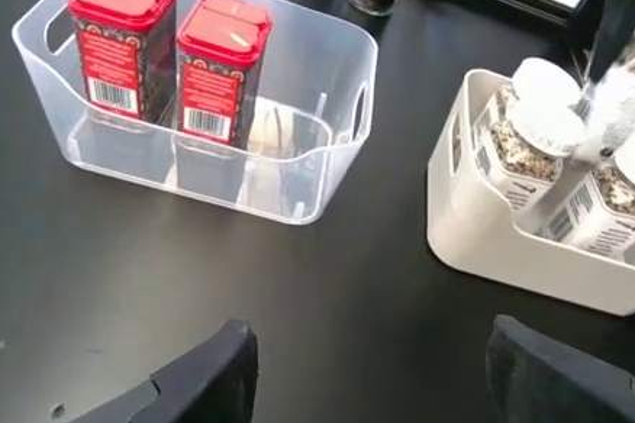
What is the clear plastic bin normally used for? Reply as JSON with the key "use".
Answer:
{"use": "storing and organizing small items"}
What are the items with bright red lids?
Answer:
They are dark, patterned containers with red labels and barcodes.
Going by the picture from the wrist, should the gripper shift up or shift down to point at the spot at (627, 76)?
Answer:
In the picture, up.
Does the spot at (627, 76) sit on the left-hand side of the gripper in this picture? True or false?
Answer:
false
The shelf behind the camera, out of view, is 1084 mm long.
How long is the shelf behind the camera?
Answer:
1084 mm
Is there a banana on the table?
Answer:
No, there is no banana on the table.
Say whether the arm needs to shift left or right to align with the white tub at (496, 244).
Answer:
I'd say right.
